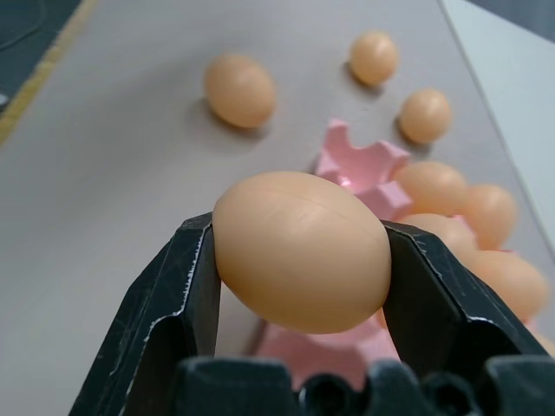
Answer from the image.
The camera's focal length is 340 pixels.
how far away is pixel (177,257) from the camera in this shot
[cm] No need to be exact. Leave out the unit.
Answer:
7
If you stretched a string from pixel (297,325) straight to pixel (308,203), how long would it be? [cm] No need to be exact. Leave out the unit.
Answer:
3
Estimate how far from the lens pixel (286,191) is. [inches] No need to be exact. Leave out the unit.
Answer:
3
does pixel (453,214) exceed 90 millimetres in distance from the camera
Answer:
yes
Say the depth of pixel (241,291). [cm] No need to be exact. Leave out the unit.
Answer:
8
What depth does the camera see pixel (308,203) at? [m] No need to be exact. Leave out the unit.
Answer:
0.08
